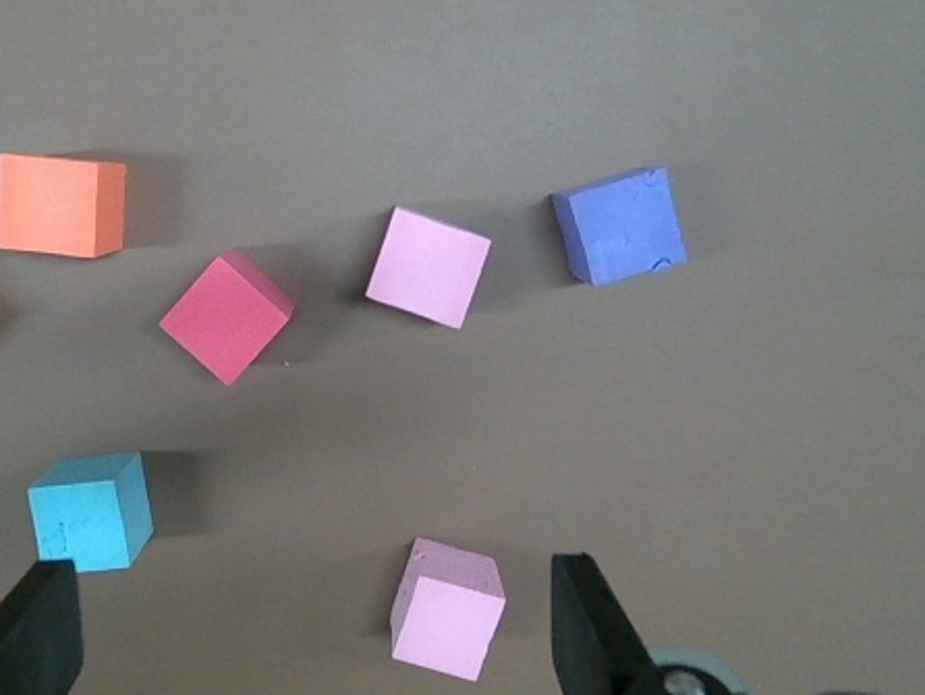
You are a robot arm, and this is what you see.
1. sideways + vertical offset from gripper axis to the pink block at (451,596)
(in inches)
It's 2.6 inches to the right and 7.5 inches down in the gripper's frame.
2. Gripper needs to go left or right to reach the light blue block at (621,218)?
Confirmed: right.
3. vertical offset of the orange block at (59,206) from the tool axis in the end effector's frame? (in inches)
Go 2.4 inches up.
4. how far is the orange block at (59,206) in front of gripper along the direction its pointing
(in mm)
Around 346 millimeters forward.
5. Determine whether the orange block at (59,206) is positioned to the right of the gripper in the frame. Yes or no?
no
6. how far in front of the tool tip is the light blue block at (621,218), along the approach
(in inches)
Still 13.1 inches.
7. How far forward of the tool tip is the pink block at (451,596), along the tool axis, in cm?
It's 33.5 centimeters.
